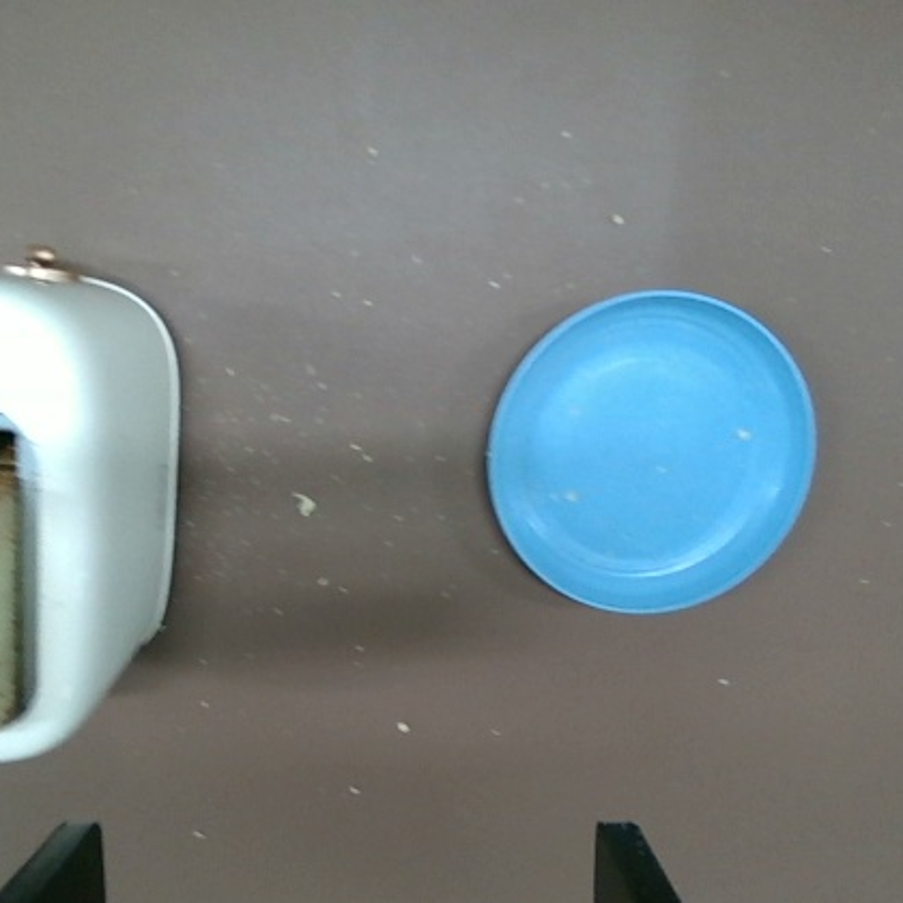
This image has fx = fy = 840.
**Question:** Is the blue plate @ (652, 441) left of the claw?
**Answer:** Nope.

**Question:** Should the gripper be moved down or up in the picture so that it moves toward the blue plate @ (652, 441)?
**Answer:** up

